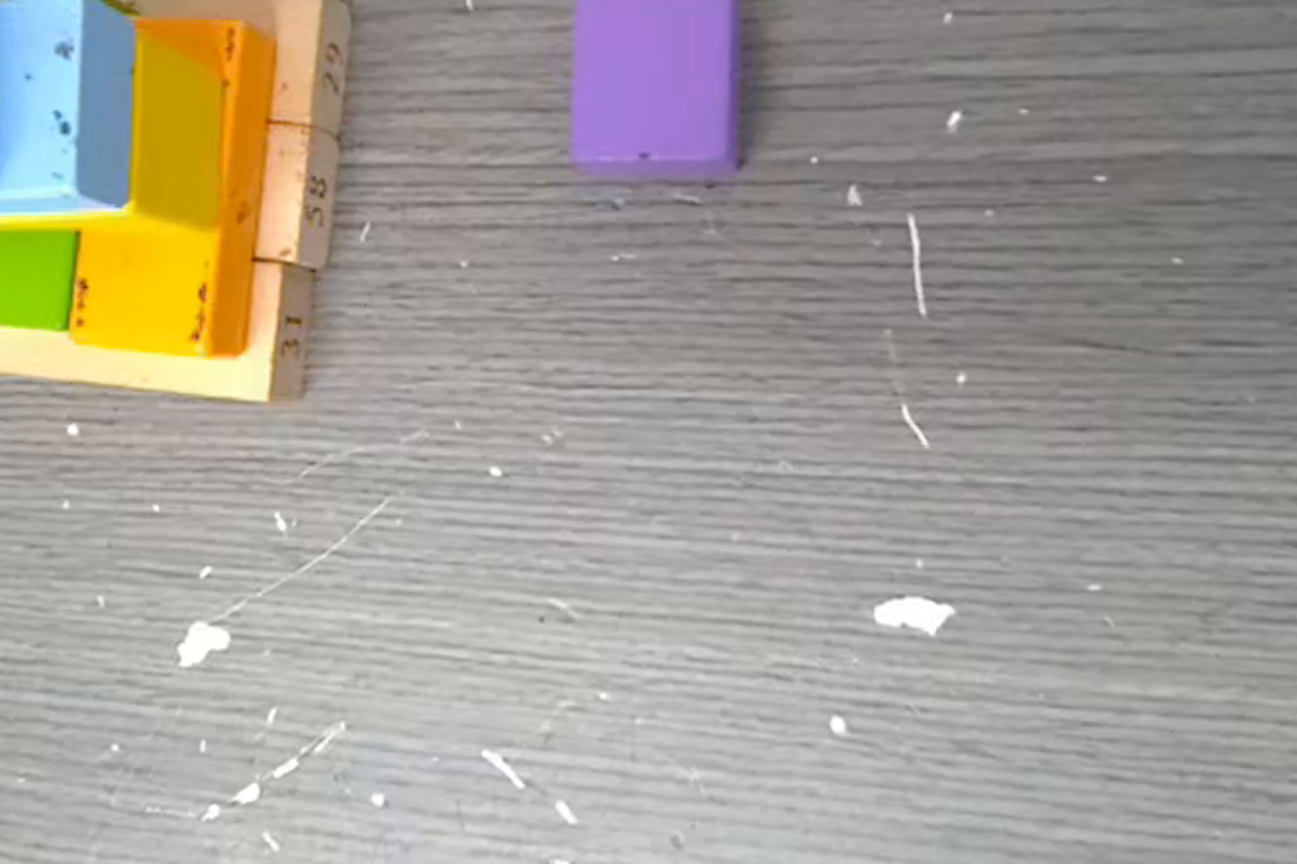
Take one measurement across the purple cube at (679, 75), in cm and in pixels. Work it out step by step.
True size ≈ 3.2 cm
Edges: (571, 75), (747, 75)
Apparent size = 747 − 571 = 176 px
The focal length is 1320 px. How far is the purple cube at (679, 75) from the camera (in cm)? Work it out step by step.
Depth = focal length × true size / apparent size = 1320 × 3.2 / 176 = 24.0 cm
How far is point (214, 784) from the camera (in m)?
0.26
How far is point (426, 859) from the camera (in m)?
0.24
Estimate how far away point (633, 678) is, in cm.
23.9
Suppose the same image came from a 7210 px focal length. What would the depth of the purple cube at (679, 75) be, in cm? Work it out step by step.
Depth = focal length × true size / apparent size = 7210 × 3.2 / 176 = 131.1 cm
